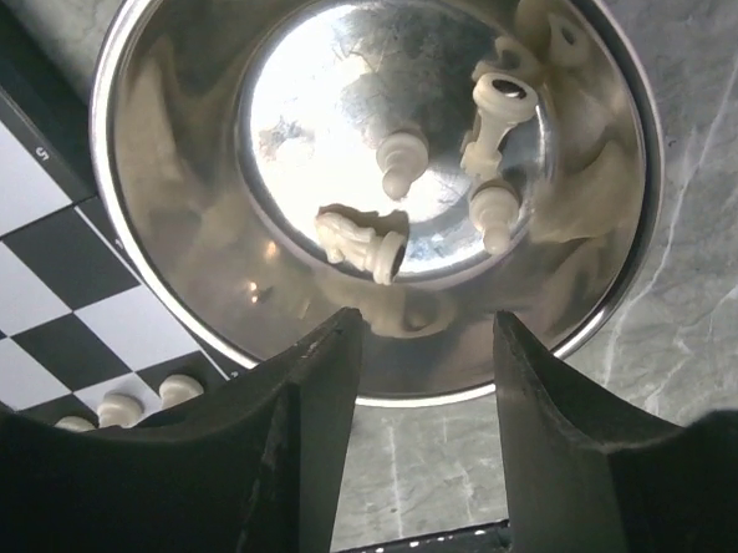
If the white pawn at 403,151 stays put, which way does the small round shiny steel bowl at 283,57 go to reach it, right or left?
right

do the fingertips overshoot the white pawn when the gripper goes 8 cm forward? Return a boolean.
True

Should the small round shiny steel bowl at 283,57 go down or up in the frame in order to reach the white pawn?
down

